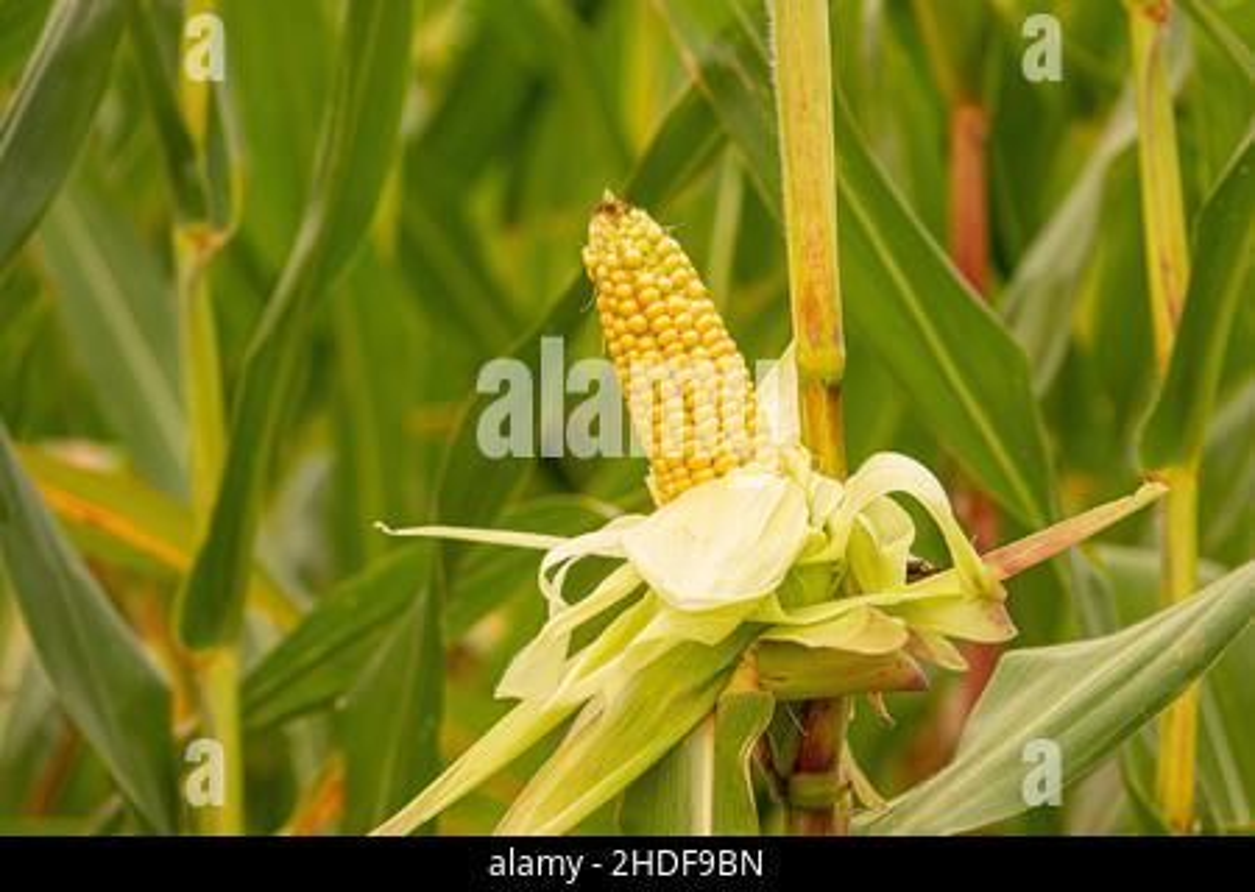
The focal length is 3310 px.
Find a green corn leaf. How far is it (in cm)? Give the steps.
Location: (389, 600)
Edges: (244, 698), (595, 503)
Size in the image = sqrt((595 - 244)**2 + (698 - 503)**2) = 402 px
Real size ~ 23.1 cm
Depth = focal length * real size / size in the image = 3310 * 23.1 / 402 = 190.2 cm
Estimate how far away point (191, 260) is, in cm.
177.9
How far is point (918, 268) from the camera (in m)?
1.643
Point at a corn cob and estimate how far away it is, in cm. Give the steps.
Location: (670, 355)
Edges: (606, 193), (720, 475)
Size in the image = sqrt((720 - 606)**2 + (475 - 193)**2) = 304 px
Real size ~ 12.2 cm
Depth = focal length * real size / size in the image = 3310 * 12.2 / 304 = 132.8 cm
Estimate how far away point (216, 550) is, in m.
1.770
